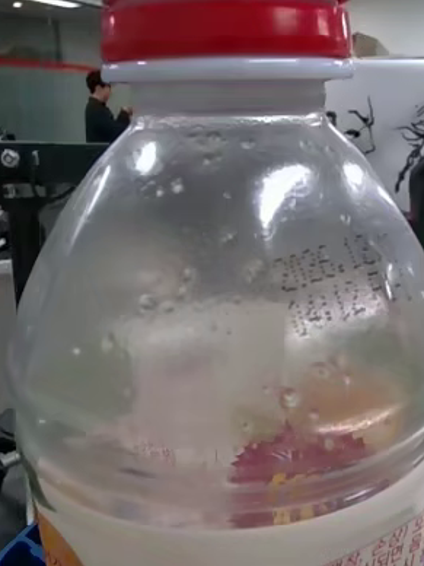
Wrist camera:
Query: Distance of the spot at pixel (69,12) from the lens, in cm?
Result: about 713.1 centimetres
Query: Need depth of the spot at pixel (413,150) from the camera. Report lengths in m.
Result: about 5.807 metres
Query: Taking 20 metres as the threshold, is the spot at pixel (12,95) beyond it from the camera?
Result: no
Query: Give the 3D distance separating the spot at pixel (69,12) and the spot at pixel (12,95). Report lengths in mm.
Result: about 1232 millimetres
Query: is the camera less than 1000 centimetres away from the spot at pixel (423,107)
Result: yes
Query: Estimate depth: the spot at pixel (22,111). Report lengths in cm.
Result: about 701.3 centimetres
